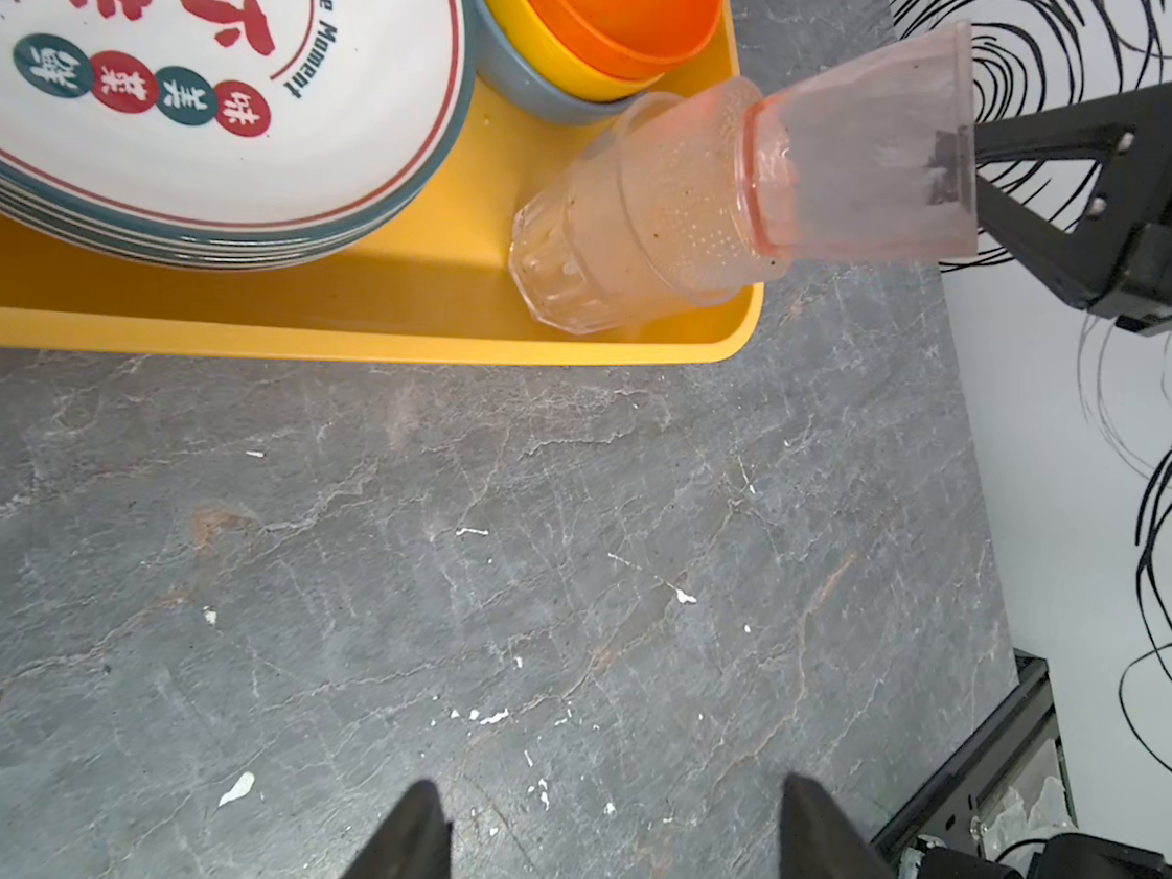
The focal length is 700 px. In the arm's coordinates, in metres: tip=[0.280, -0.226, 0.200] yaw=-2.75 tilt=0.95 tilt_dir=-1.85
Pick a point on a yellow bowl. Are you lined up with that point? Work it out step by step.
Yellow bowl: at (552, 60)
Going straight down, the gripper lands at: (230, 673)
Gap right in the image ~ 0.083 m
Gap up in the image ~ 0.227 m
Image right, in the arm's axes = (cos(yaw), sin(yaw)) = (cos(-2.75), sin(-2.75)) = (-0.924, -0.382)
Image up, in the arm's axes = (-sin(yaw), cos(yaw)) = (0.382, -0.924)
Move = gap right * image right + gap up * image up = 0.083 * (-0.924, -0.382) + 0.227 * (0.382, -0.924) = (0.010, -0.241) m
Target = tip + move = (0.280, -0.226) + (0.010, -0.241) = (0.290, -0.467) m
Length of the move = sqrt(0.010**2 + (-0.241)**2) = 0.241 m
Lined up (within 0.02 m)? 0.241 >= 0.02, so no
